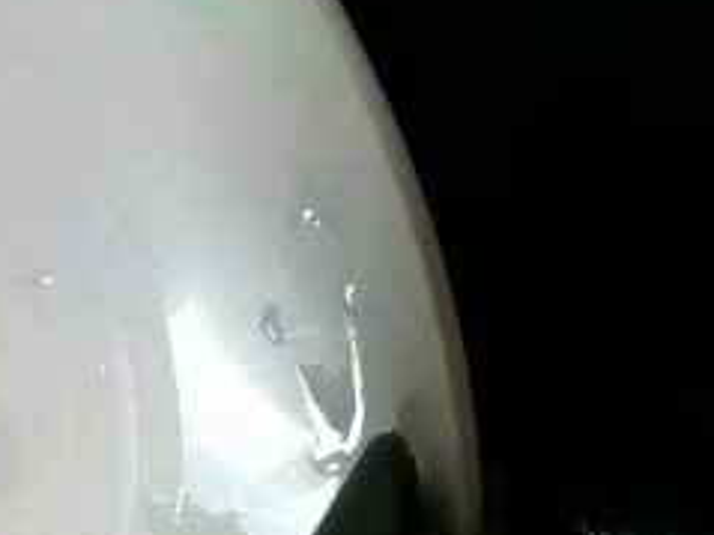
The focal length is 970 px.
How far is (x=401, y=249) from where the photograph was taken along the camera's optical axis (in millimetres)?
95

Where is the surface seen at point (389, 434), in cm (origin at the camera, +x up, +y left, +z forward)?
(-1.6, -0.3, 9.4)

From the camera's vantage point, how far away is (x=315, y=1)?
93mm

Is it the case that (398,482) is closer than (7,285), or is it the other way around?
(398,482)

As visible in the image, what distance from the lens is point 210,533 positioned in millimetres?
109

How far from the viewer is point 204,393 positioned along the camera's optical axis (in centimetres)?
10.6

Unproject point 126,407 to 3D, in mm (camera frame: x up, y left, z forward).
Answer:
(-15, 25, 109)

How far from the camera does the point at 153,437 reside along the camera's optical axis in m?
0.109

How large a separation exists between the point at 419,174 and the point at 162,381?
0.036 meters

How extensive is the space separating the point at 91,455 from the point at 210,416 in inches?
0.61

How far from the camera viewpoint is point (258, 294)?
101mm

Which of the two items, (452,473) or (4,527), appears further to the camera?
(4,527)

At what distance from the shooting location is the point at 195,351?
0.344ft

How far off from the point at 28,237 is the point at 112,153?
1.4 cm

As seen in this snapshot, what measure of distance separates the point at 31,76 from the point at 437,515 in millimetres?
60

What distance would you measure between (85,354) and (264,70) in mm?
38

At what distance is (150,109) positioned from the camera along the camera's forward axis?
3.91 inches

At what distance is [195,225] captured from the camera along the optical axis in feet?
0.332

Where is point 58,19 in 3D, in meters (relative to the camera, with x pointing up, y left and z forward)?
(0.026, 0.030, 0.100)

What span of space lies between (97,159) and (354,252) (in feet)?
0.095
